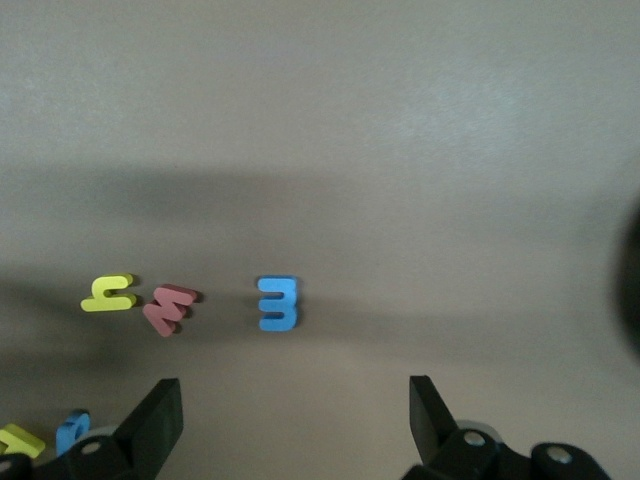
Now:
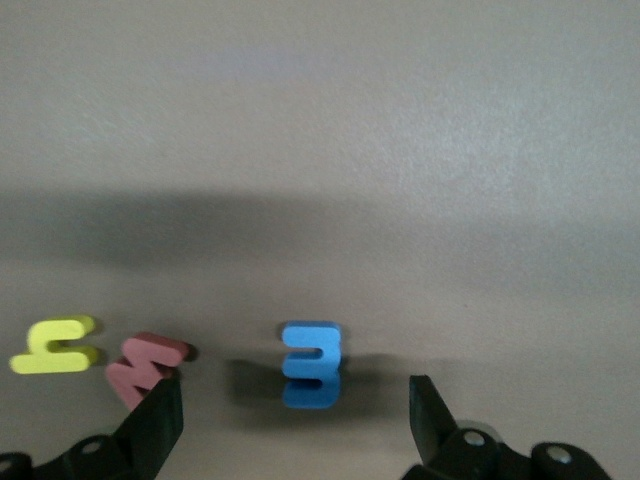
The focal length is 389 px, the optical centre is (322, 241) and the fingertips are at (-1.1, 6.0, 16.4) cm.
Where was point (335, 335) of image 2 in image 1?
[292, 284]
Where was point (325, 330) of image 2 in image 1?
[286, 280]
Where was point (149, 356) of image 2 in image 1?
[171, 299]
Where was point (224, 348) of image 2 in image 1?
[221, 292]
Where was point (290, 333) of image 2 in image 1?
[263, 282]
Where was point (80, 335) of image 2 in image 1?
[125, 286]
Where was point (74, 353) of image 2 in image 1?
[122, 298]
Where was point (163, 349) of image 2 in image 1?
[180, 294]
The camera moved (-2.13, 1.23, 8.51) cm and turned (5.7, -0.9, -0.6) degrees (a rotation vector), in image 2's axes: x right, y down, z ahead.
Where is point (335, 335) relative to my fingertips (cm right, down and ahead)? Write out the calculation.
Match in image 1: (292, 284)
Lens distortion: small
Without the rotation = (292, 284) rotated by (-5.7, 0.9, 0.6) degrees = (297, 323)
Disparity in x = 297 − 335 = -38 px
Pixels from centre = 297 − 322 = -25 px
Depth = (focal length × move right − pixels from centre × move ahead) / disparity = (389 × (-2.13) − (-25) × 8.51) / (-38) = (-828.57 − (-212.75)) / (-38) = -615.82 / (-38) = 16.2 cm
Right of the camera = (x − centre x) × depth / focal length = (335 − 322) × 16.2 / 389 = 0.5 cm
Down from the camera = (y − centre y) × depth / focal length = (335 − 241) × 16.2 / 389 = 3.9 cm
Offset = (right, down, depth) − fingertips = (0.5, 3.9, 16.2) − (-1.1, 6.0, 16.4) = (1.6, -2.1, -0.2) cm
Between the fingers? no
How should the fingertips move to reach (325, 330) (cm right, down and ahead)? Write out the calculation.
Match in image 1: (286, 280)
Lens distortion: small
Without the rotation = (286, 280) rotated by (-5.7, 0.9, 0.6) degrees = (291, 319)
Disparity in x = 291 − 325 = -34 px
Pixels from centre = 291 − 322 = -31 px
Depth = (focal length × move right − pixels from centre × move ahead) / disparity = (389 × (-2.13) − (-31) × 8.51) / (-34) = (-828.57 − (-263.81)) / (-34) = -564.76 / (-34) = 16.6 cm
Right of the camera = (x − centre x) × depth / focal length = (325 − 322) × 16.6 / 389 = 0.1 cm
Down from the camera = (y − centre y) × depth / focal length = (330 − 241) × 16.6 / 389 = 3.8 cm
Offset = (right, down, depth) − fingertips = (0.1, 3.8, 16.6) − (-1.1, 6.0, 16.4) = (1.2, -2.2, 0.2) cm
Between the fingers? no
